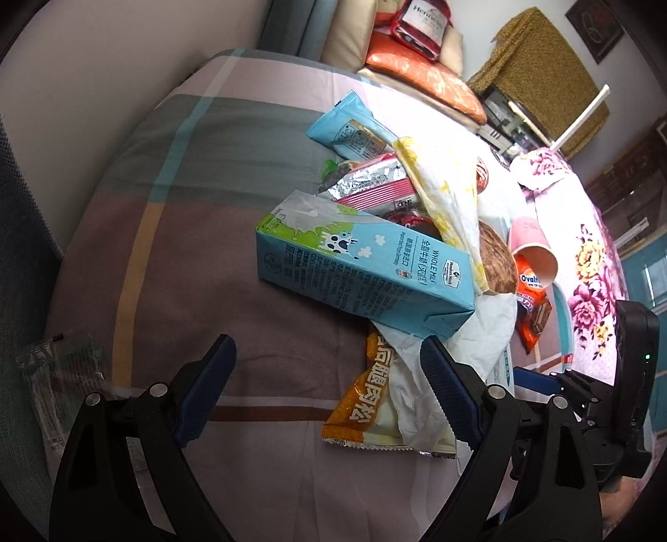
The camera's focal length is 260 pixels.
What is the depth value of the milk carton near x=358, y=267? (Unit: cm)
Estimated at 12.4cm.

The milk carton near x=358, y=267 from the surface at x=467, y=134, distance? (Unit: cm)
Approximately 45.2cm.

What distance is the surface at x=278, y=462 from the camera at? (Unit: cm)
About 12.1cm from the camera.

Looking at this photo, what's the depth of the surface at x=161, y=390? (Unit: cm)
About 6.5cm.

Give an estimate of the distance between the surface at x=278, y=462 and the surface at x=517, y=143. (Unit: cm)
That's roughly 190.9cm.

